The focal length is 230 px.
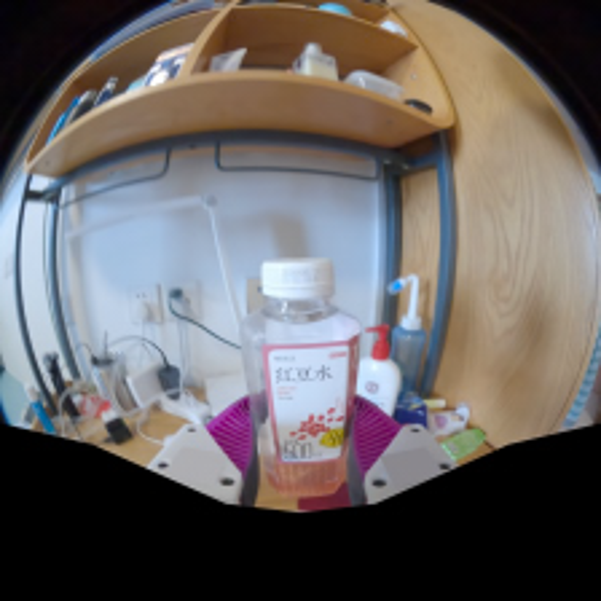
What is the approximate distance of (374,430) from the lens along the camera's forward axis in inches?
3.91

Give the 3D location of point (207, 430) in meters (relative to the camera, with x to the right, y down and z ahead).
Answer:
(-0.045, 0.063, 0.094)

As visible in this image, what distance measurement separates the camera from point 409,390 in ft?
1.301

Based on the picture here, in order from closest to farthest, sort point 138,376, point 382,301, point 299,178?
point 138,376, point 299,178, point 382,301

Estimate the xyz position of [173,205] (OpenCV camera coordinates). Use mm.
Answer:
(-208, -153, 317)

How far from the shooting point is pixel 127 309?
0.406 metres

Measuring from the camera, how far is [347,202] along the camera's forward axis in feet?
1.625

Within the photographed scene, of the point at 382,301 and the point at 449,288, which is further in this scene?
the point at 382,301

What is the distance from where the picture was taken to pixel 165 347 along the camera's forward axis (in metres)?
0.448

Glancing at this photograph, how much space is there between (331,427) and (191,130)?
41.0cm

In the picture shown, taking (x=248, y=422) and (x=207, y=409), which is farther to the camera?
(x=207, y=409)

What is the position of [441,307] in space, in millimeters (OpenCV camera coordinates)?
(249, 14, 365)

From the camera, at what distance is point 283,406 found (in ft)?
0.336

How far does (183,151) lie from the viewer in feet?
0.953

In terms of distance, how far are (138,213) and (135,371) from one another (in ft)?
0.922

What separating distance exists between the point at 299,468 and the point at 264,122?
409 mm

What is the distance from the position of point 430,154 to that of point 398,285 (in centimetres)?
26.4

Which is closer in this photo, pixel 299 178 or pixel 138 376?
pixel 138 376

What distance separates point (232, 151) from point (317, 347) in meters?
0.460

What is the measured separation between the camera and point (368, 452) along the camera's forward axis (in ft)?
0.272

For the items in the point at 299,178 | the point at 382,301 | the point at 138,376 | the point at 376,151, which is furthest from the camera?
the point at 382,301

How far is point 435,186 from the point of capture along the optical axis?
0.362 metres

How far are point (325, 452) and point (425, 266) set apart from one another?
428 millimetres
